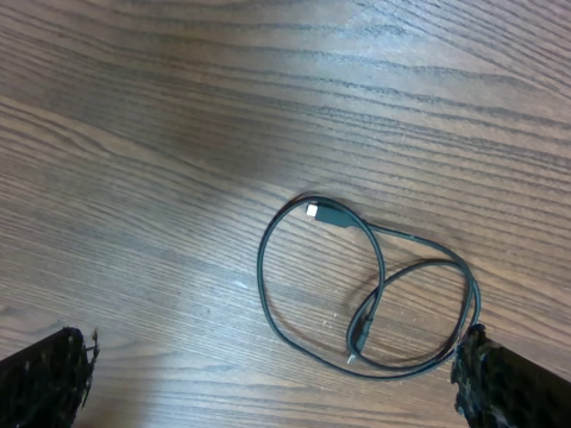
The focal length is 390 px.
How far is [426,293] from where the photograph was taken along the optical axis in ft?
1.00

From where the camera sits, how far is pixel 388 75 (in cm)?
23.8

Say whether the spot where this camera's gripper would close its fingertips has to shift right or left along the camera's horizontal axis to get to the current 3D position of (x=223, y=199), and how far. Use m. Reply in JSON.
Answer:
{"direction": "left", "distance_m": 0.040}

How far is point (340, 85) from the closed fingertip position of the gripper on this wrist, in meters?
0.19

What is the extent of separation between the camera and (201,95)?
9.37 inches

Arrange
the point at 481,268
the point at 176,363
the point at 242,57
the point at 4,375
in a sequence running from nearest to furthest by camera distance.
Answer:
the point at 4,375, the point at 242,57, the point at 481,268, the point at 176,363

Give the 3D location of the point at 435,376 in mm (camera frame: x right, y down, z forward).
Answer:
(133, 143, 341)

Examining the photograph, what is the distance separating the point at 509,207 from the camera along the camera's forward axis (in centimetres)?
27.7

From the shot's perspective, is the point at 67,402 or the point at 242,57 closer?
the point at 67,402

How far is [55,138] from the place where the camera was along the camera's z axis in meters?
0.24

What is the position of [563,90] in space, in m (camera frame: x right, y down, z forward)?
(0.176, -0.078, 0.246)

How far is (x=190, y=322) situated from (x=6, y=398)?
246 mm

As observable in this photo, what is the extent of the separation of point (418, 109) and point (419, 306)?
154 mm

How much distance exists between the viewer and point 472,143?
0.844 feet

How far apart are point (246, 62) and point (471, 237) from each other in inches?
7.90

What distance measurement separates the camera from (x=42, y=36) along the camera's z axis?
22.1 cm

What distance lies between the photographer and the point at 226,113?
24.3cm

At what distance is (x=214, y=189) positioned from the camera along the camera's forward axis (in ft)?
0.86

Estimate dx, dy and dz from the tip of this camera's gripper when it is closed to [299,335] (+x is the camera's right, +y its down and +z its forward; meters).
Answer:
(0.014, 0.066, 0.220)

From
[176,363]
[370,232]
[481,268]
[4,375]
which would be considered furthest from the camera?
[176,363]

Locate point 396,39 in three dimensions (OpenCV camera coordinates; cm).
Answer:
(6.6, -10.4, 23.0)

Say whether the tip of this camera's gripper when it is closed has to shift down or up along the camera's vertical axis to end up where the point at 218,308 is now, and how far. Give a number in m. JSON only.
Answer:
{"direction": "down", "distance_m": 0.040}

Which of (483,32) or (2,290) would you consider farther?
(2,290)

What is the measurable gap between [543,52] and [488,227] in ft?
0.39

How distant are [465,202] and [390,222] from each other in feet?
0.18

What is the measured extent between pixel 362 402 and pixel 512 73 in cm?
28.9

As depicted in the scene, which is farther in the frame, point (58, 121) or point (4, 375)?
point (58, 121)
